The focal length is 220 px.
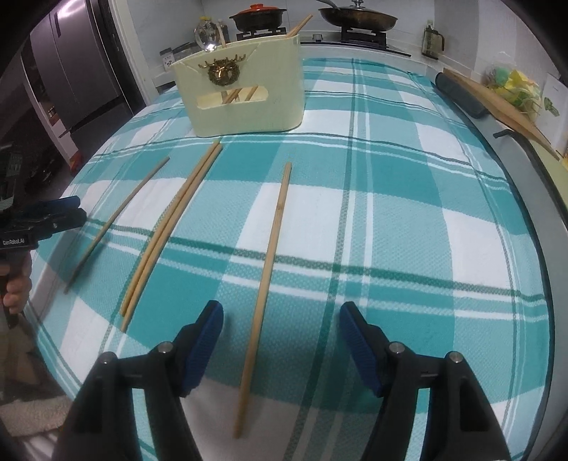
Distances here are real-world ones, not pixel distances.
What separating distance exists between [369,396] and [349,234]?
0.118 m

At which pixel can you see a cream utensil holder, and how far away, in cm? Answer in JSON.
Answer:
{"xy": [245, 95], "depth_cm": 21.7}

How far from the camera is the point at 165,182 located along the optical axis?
0.754 feet

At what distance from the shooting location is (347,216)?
172 millimetres

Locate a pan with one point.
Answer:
(359,15)

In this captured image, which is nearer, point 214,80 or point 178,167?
point 214,80

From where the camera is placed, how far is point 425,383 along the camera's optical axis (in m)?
0.058

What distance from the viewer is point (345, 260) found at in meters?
0.152

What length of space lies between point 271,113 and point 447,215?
22.7cm

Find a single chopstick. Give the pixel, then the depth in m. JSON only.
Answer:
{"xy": [269, 255], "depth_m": 0.162}

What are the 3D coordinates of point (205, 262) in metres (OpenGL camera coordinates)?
(-0.059, -0.014, -0.165)

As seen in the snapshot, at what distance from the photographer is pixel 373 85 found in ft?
1.124

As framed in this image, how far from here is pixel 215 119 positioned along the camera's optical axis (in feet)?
0.813

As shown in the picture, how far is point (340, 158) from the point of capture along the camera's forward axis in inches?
8.38

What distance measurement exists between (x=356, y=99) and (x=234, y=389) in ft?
1.375

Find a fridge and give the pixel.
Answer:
(71, 64)

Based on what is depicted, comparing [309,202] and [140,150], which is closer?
[309,202]

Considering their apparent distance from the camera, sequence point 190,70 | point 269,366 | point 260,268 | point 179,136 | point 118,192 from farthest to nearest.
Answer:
point 179,136
point 118,192
point 190,70
point 260,268
point 269,366

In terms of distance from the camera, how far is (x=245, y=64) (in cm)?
17.6

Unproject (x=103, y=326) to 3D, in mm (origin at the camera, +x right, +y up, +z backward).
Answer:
(-163, -74, -141)

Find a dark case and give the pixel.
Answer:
[461,95]

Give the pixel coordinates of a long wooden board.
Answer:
(497, 106)

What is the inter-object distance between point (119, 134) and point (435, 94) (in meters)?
0.813
